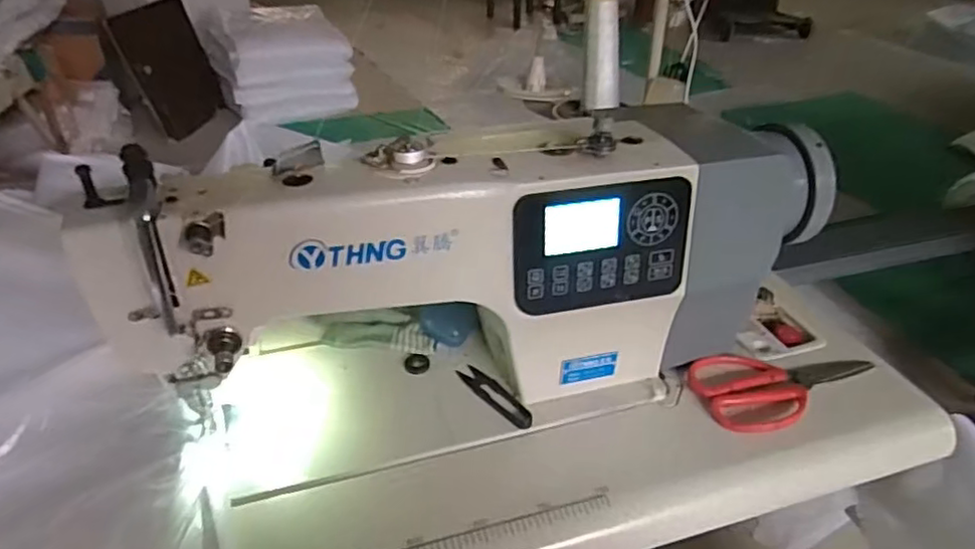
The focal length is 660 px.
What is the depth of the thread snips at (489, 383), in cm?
60.5
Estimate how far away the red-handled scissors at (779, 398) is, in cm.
61.4
